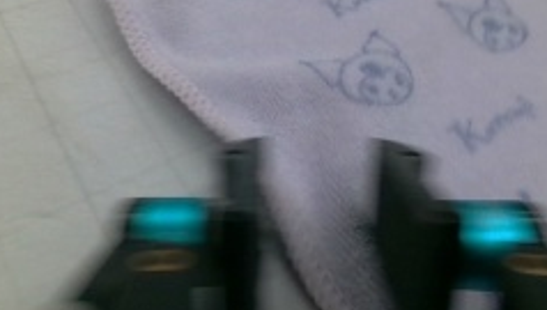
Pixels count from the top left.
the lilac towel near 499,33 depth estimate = 0.15 m
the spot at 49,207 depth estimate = 0.11 m
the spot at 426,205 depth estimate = 0.08 m
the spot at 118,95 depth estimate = 0.13 m
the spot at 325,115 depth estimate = 0.11 m
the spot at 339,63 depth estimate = 0.13 m
